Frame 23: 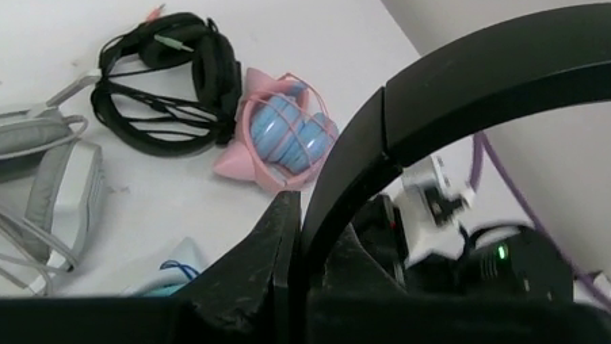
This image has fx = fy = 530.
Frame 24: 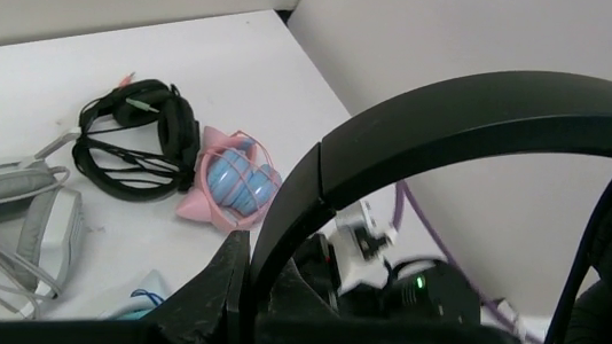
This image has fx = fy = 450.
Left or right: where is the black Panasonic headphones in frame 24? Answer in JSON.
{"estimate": "left"}

